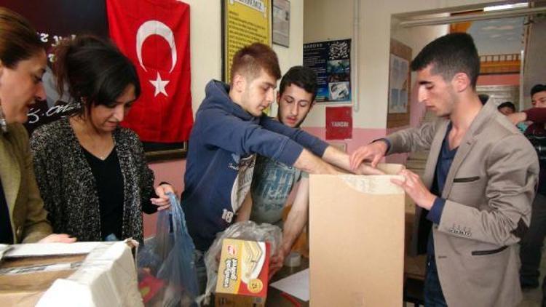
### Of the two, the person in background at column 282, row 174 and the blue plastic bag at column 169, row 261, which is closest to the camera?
blue plastic bag

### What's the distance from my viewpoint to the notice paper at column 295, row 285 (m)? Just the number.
1.61

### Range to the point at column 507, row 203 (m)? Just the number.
1.47

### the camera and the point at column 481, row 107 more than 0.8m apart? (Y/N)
Y

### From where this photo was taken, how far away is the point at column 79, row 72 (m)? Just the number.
1.47

